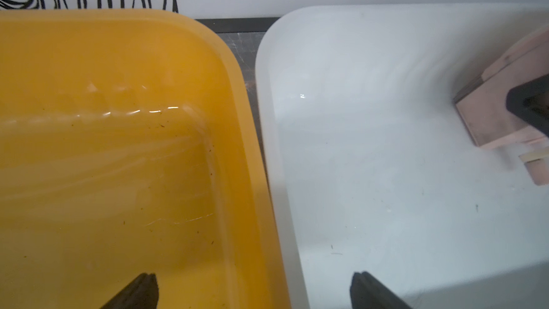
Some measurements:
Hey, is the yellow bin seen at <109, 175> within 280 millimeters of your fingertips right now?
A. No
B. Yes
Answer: B
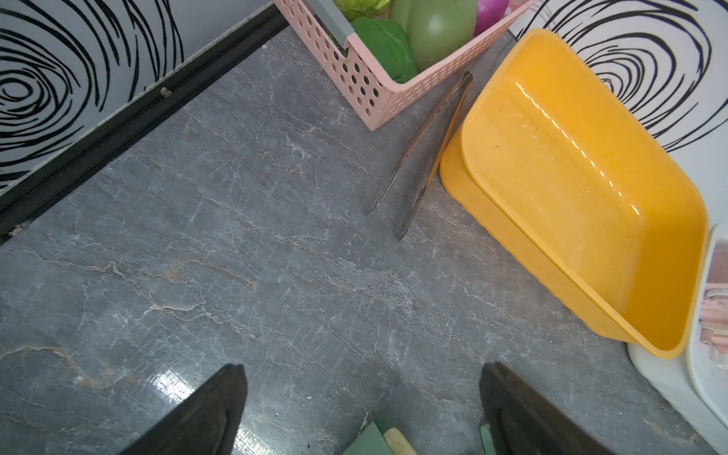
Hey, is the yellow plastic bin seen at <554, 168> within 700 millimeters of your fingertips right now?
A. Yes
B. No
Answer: A
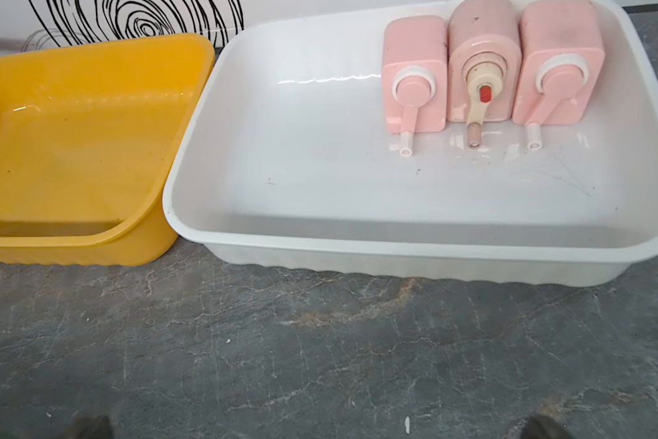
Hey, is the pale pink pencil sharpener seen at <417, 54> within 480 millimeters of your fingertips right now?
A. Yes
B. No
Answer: A
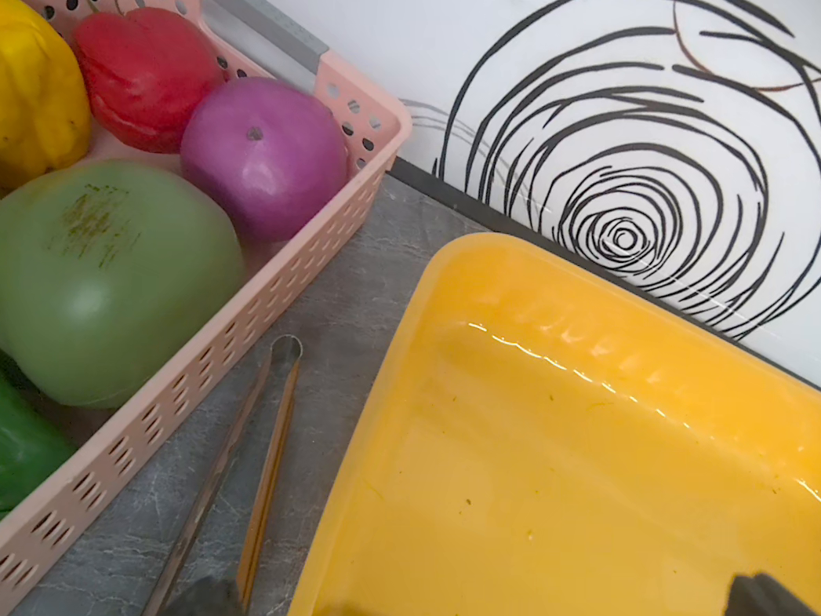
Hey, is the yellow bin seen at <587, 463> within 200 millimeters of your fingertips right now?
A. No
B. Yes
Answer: A
